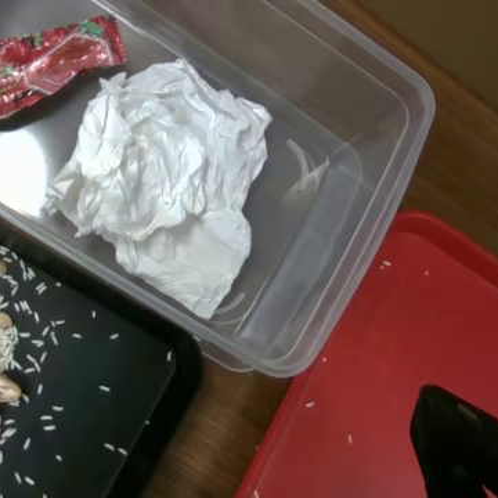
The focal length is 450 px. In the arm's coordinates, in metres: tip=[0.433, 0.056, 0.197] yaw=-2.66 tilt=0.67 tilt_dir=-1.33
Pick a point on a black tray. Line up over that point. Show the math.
Black tray: at (103, 403)
Where the gripper would land: (136, 359)
Offset right in the image ≈ -0.020 m
Offset up in the image ≈ -0.027 m
Image right, in the arm's axes = (cos(yaw), sin(yaw)) = (cos(-2.66), sin(-2.66)) = (-0.886, -0.463)
Image up, in the arm's axes = (-sin(yaw), cos(yaw)) = (0.463, -0.886)
Move = offset right · image right + offset up · image up = -0.020 · (-0.886, -0.463) + (-0.027) · (0.463, -0.886) = (0.005, 0.033) m
Target = tip + move = (0.433, 0.056) + (0.005, 0.033) = (0.438, 0.089) m
Length of the move = √(0.005² + 0.033²) = 0.033 m
Lined up before the move (within 0.02 m)? 0.033 ≥ 0.02, so no
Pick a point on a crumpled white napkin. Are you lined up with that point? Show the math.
Crumpled white napkin: at (158, 181)
Where the gripper would land: (136, 359)
Offset right in the image ≈ 0.008 m
Offset up in the image ≈ 0.110 m
Image right, in the arm's axes = (cos(yaw), sin(yaw)) = (cos(-2.66), sin(-2.66)) = (-0.886, -0.463)
Image up, in the arm's axes = (-sin(yaw), cos(yaw)) = (0.463, -0.886)
Move = offset right · image right + offset up · image up = 0.008 · (-0.886, -0.463) + 0.110 · (0.463, -0.886) = (0.044, -0.101) m
Target = tip + move = (0.433, 0.056) + (0.044, -0.101) = (0.477, -0.045) m
Length of the move = √(0.044² + (-0.101)²) = 0.110 m
Lined up (within 0.02 m)? 0.110 ≥ 0.02, so no
